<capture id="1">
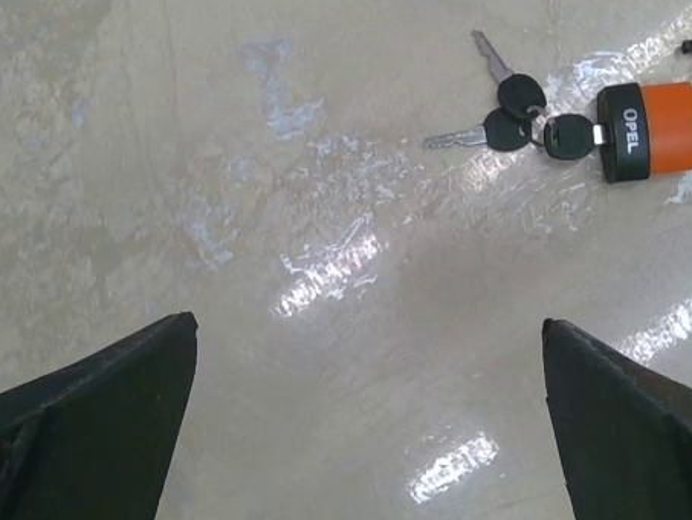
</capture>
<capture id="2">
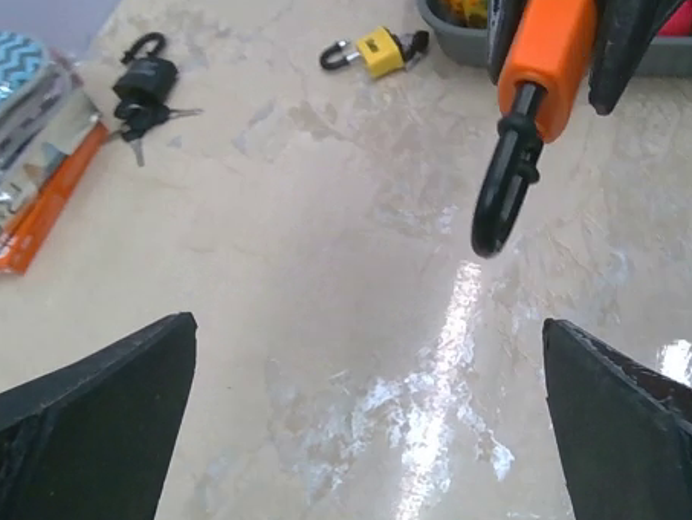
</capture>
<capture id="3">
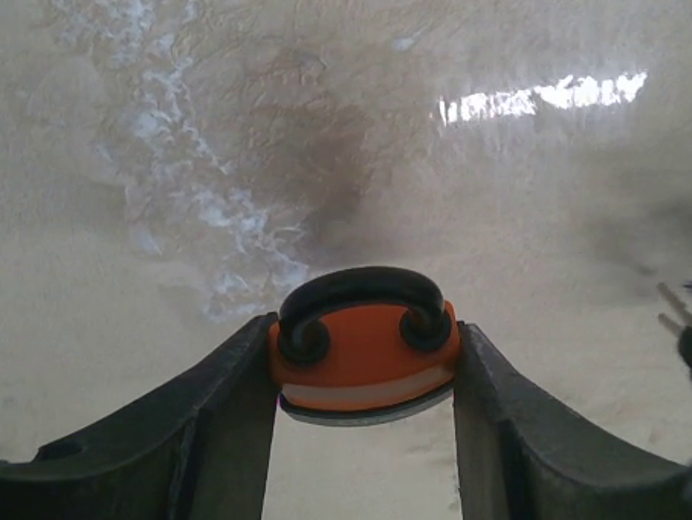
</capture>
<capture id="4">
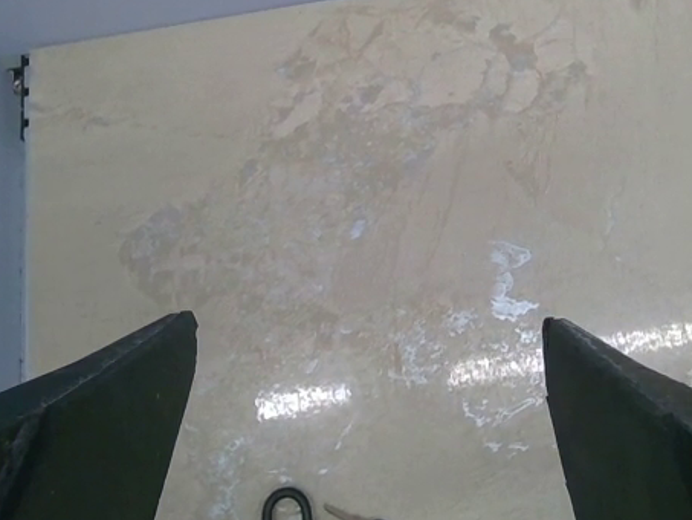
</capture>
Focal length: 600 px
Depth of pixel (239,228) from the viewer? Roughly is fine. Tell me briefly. Maybe 45 centimeters.
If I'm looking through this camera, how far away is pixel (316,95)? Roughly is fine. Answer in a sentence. That's 48 centimeters.
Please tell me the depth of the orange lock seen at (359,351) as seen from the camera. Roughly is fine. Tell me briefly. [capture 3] Estimated at 13 centimeters.
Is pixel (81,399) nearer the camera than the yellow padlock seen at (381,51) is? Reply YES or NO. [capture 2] YES
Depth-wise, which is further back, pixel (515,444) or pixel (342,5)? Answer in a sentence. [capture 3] The farther one is pixel (342,5).
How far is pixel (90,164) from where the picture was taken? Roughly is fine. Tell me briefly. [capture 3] Depth: 18 centimeters.
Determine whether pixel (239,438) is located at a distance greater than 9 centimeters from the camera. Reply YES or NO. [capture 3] YES
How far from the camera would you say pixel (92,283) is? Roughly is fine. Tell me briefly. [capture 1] Estimated at 35 centimeters.
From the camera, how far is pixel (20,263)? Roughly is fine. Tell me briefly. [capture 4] Looks like 47 centimeters.
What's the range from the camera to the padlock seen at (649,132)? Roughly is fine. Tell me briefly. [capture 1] About 26 centimeters from the camera.
